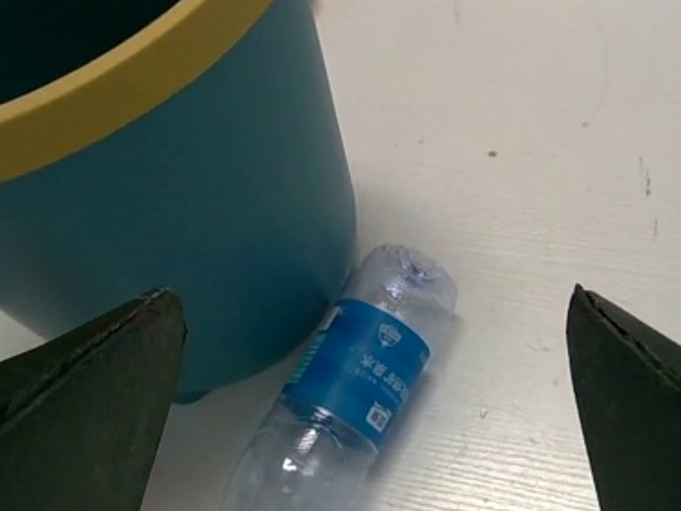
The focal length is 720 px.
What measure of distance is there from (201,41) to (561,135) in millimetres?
350

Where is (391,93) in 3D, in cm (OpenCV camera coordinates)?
(4.2, -13.1, 57.4)

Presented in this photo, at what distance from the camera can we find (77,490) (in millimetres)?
108

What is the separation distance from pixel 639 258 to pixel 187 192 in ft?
0.99

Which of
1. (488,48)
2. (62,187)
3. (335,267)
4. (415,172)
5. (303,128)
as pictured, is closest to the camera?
(62,187)

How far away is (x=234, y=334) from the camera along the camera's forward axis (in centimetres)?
39.7

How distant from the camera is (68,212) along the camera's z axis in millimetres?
271

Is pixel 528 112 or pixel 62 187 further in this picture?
pixel 528 112

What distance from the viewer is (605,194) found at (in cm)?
48.1

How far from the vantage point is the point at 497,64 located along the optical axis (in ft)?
1.86

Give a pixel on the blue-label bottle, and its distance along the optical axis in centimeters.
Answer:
(327, 446), 38.0 centimeters

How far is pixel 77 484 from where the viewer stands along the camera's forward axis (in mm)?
108

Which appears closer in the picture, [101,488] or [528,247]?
[101,488]

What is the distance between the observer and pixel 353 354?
1.289 ft

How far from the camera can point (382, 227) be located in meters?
0.51

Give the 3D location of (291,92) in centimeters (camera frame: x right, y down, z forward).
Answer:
(-2.1, -7.0, 30.8)

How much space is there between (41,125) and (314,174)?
158 mm

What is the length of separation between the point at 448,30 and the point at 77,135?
44.0 centimetres
